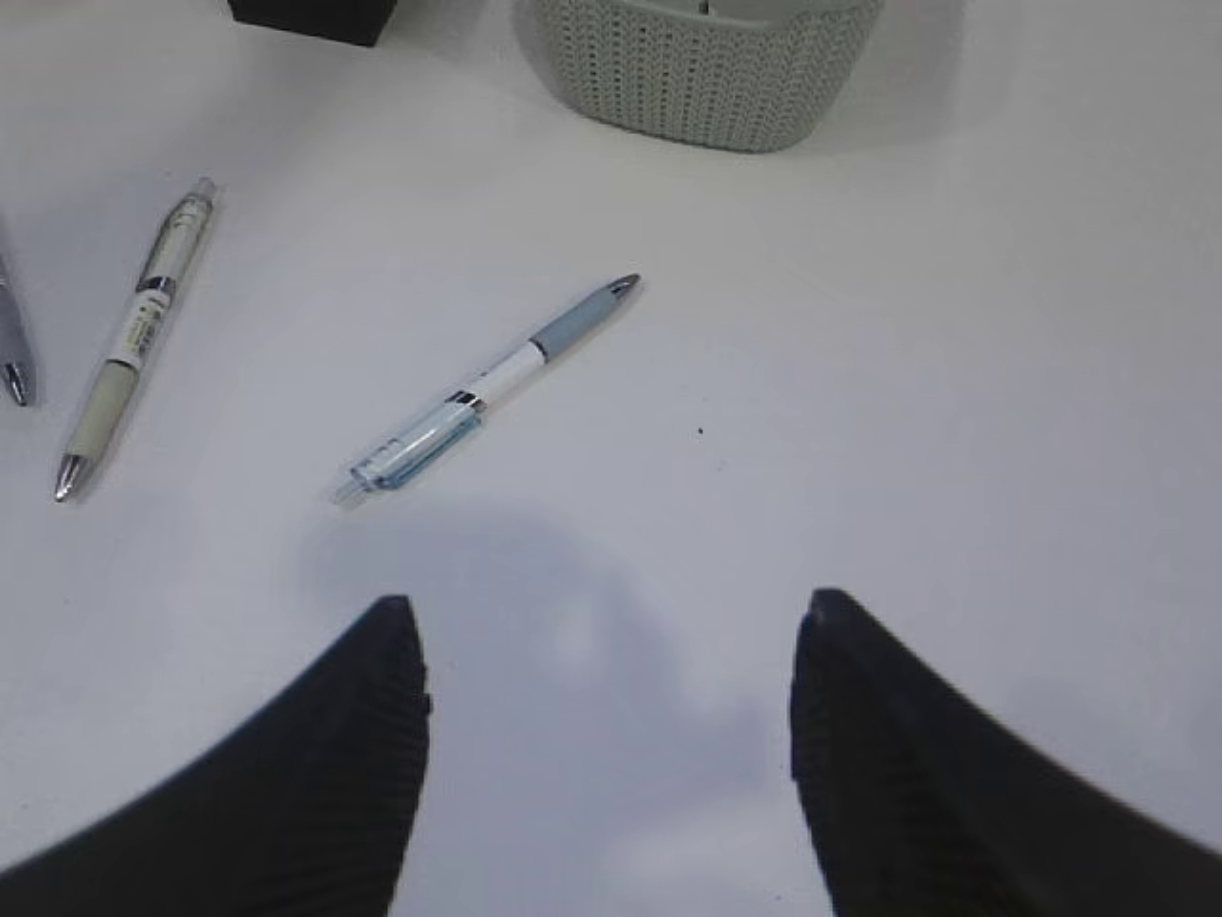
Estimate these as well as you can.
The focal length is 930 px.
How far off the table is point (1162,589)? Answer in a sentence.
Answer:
It's 0.0 centimetres up.
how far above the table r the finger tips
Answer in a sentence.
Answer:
The drop is 19.2 centimetres.
